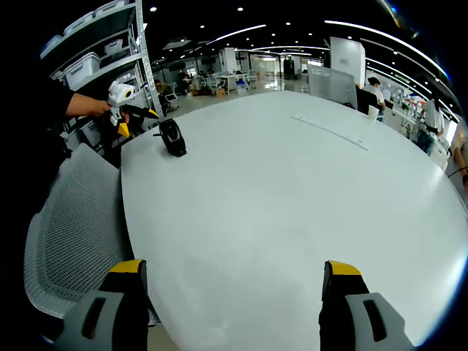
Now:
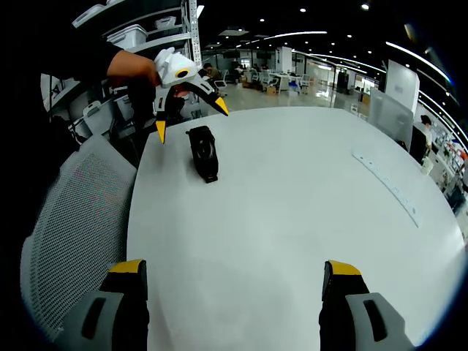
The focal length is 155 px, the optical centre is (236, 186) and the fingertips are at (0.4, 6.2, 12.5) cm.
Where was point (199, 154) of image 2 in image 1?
[170, 137]
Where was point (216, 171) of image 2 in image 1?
[185, 148]
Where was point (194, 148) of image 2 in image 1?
[165, 133]
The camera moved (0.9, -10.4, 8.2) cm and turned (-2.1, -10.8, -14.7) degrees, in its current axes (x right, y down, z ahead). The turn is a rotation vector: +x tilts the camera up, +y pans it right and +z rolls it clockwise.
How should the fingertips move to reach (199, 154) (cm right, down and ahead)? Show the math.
Same point in image 1: (170, 137)
Lens distortion: too large to triangulate
Depth by eye ~ 28.2 cm
Right of the camera ~ -6.8 cm
Down from the camera ~ -6.0 cm
Offset = (right, down, depth) - fingertips = (-6.8, -6.0, 28.2) - (0.4, 6.2, 12.5) = (-7.2, -12.2, 15.7) cm
Is that point where the fingertips would close? no
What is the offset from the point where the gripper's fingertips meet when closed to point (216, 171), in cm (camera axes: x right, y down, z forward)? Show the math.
Same point in image 1: (185, 148)
Lens distortion: too large to triangulate
Depth by eye ~ 29.4 cm
Right of the camera = (x - centre x) * depth / focal length = (216 - 236) * 29.4 / 155 = -3.8 cm
Down from the camera = (y - centre y) * depth / focal length = (171 - 186) * 29.4 / 155 = -2.8 cm
Offset = (right, down, depth) - fingertips = (-3.8, -2.8, 29.4) - (0.4, 6.2, 12.5) = (-4.2, -9.0, 16.9) cm
Is that point where the fingertips would close? no
